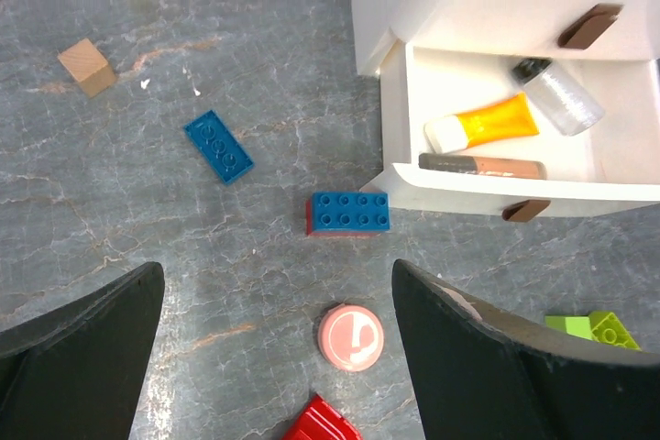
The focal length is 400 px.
Query: In top-left-origin pixel coordinates, is the y of the wooden cube located at (90,69) minus the y of the blue brick located at (219,147) negative or positive?
Result: negative
Query: Which way should I slide the picture under the crop box to centre the wooden cube located at (90,69), right or left?
Result: right
Query: Which side edge of the image is the wooden cube located at (90,69) not nearer to than the pink disc located at (351,329), left or right?
Result: right
Query: Between the pink disc located at (351,329) and the blue brick located at (219,147), which would max() with key set to pixel x return, the blue brick located at (219,147) or the pink disc located at (351,329)?
Result: the pink disc
Query: If only the left half of the picture were blacked out, would the blue brick located at (219,147) be mostly blacked out too?
Result: yes
